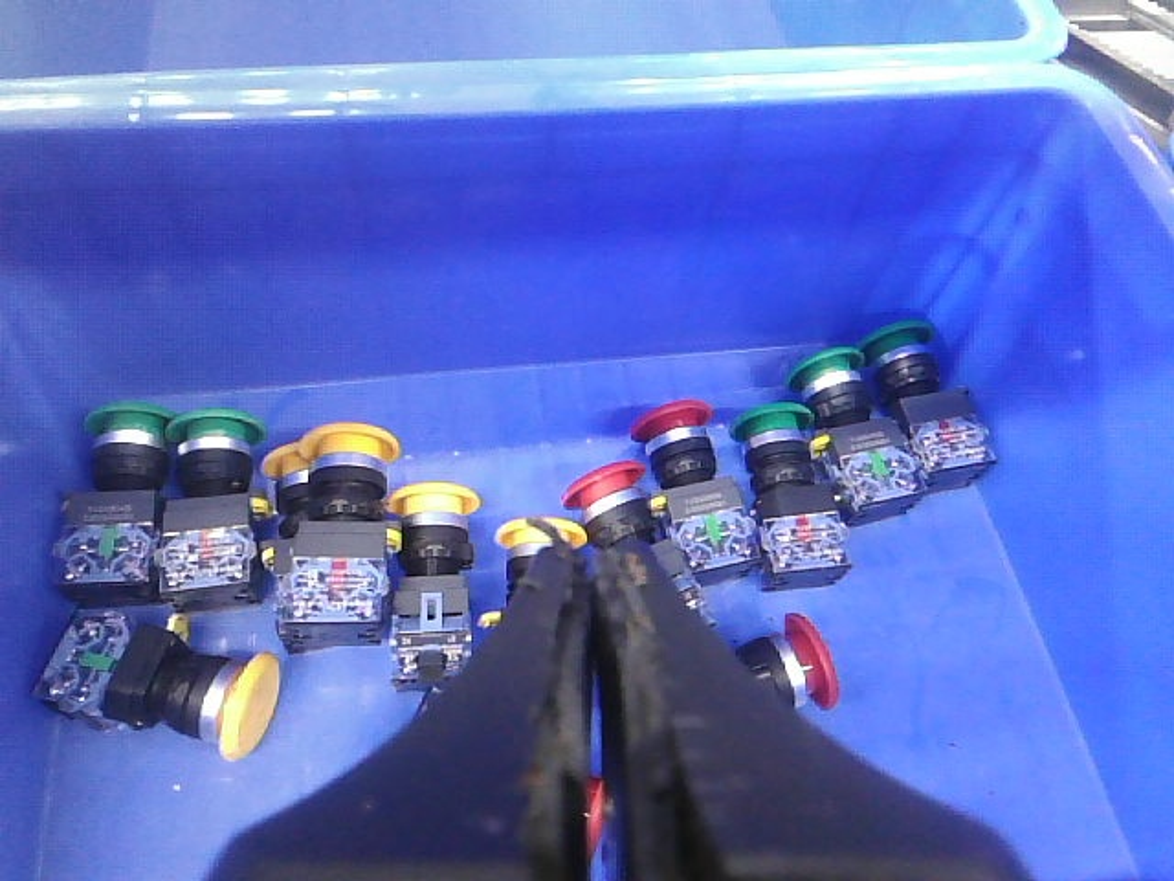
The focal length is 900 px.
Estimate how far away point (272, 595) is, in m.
0.36
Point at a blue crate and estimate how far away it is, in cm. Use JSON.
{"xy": [487, 279], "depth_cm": 37.5}
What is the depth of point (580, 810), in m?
0.08
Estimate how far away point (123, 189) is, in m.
0.30
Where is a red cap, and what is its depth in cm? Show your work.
Pixel: (683, 413)
Endpoints: (631, 429), (710, 407)
Apparent size = sqrt((710 - 631)^2 + (429 - 407)^2) = 82 px
True size: about 3.6 cm
Distance = focal length * true size / apparent size = 900 * 3.6 / 82 = 39.5 cm
